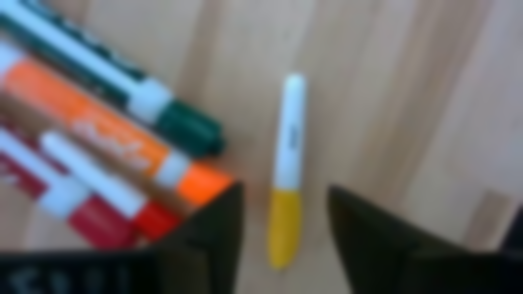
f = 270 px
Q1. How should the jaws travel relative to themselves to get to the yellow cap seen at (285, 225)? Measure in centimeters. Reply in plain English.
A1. To touch the yellow cap seen at (285, 225), the robot must shift its gripper 0.0 centimetres to the left, 1.9 centimetres down and 0.7 centimetres forward.

